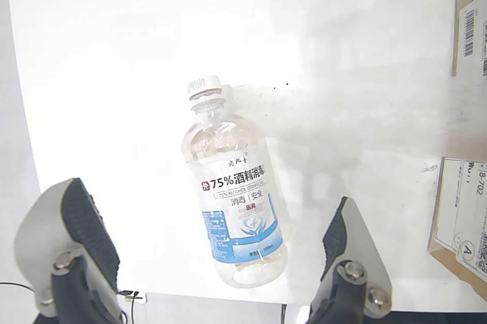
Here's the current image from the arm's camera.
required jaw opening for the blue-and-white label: 5.7 cm
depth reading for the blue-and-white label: 18.8 cm
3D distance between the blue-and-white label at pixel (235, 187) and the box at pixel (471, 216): 17.9 cm
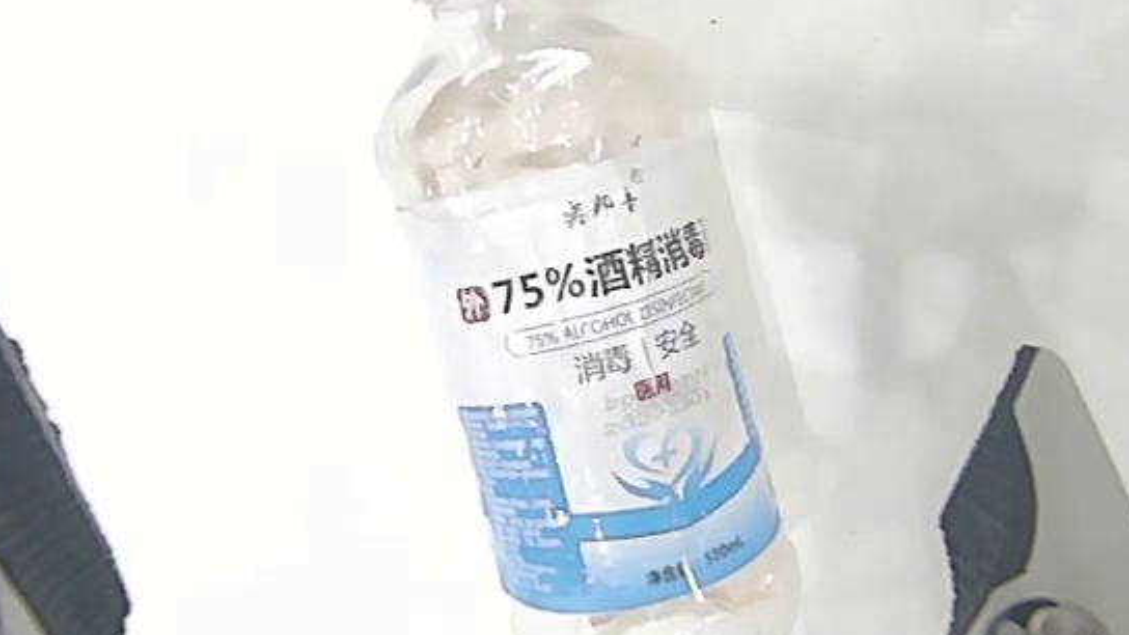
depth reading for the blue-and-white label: 18.8 cm
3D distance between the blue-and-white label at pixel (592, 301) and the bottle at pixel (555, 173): 2.5 cm
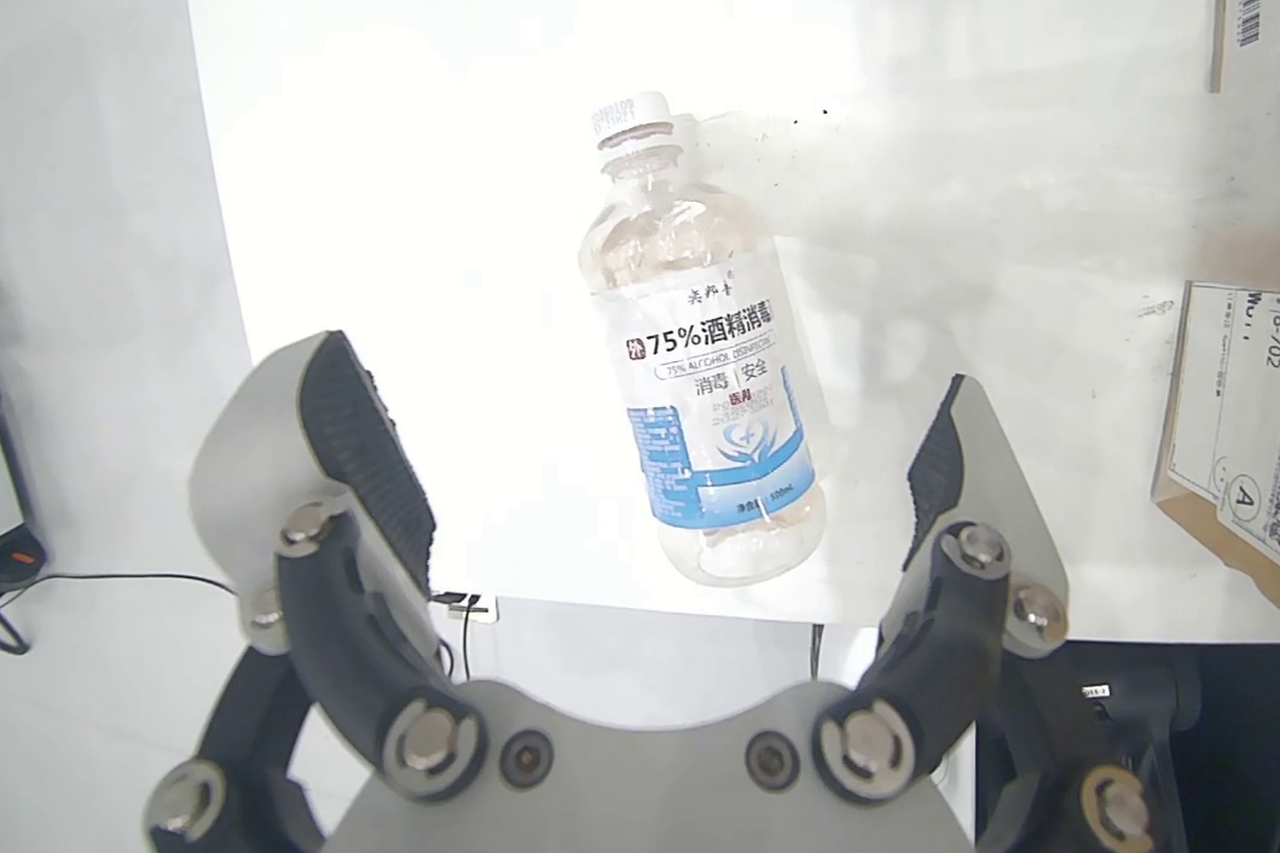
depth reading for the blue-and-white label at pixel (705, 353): 18.9 cm
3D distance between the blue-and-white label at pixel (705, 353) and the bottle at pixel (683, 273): 2.7 cm
